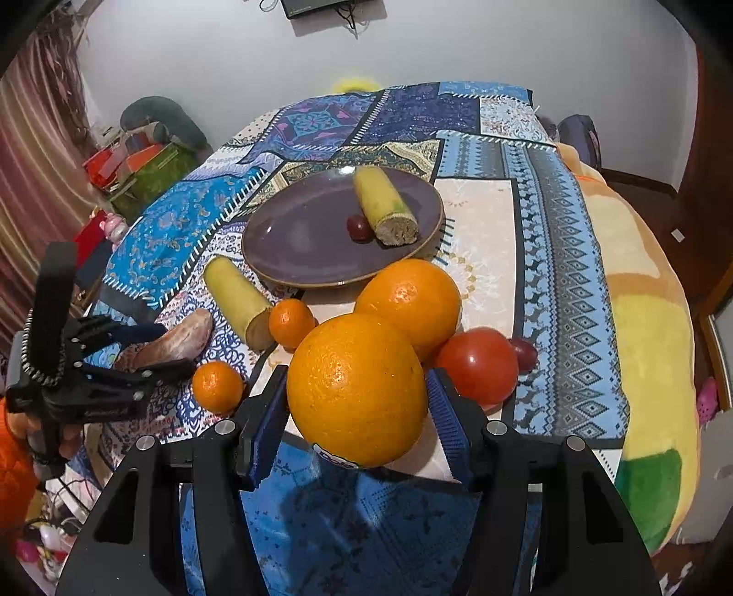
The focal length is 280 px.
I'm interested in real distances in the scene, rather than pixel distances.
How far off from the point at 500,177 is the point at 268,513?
0.370m

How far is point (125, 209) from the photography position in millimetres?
1141

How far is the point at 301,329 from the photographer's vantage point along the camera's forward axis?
0.184 m

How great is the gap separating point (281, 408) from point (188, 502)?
0.404 feet

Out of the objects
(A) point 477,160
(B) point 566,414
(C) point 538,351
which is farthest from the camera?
(A) point 477,160

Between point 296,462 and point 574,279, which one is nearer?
point 296,462

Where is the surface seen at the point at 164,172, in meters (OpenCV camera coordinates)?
(-1.035, -0.700, 1.133)

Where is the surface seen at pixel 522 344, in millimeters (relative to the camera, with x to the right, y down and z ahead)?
(101, 25, 152)

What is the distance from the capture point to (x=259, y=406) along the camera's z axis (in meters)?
0.085

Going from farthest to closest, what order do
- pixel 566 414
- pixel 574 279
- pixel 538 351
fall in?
pixel 574 279
pixel 538 351
pixel 566 414

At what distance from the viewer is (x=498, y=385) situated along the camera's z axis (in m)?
0.128

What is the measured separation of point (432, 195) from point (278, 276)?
0.523 feet

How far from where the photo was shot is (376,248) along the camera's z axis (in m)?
0.236

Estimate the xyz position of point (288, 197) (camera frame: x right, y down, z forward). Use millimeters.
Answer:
(-80, -122, 302)

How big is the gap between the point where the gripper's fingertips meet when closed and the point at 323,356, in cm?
4.1

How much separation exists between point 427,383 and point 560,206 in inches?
9.74

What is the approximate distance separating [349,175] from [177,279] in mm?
242

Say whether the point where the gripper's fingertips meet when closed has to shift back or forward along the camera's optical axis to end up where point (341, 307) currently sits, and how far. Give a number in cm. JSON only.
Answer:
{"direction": "forward", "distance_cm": 8.2}

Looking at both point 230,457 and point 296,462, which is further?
point 296,462

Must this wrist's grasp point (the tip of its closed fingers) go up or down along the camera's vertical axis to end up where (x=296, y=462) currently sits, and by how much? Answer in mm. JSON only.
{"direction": "down", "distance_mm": 57}

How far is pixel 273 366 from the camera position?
19.0cm

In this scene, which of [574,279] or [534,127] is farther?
[534,127]

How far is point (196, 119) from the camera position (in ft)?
3.770

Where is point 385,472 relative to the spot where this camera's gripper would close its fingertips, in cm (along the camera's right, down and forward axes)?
(1.4, 5.7, 0.8)

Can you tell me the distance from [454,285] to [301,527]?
0.532 ft

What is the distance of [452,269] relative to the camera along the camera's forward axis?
0.214 metres

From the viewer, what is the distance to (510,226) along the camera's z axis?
0.223m
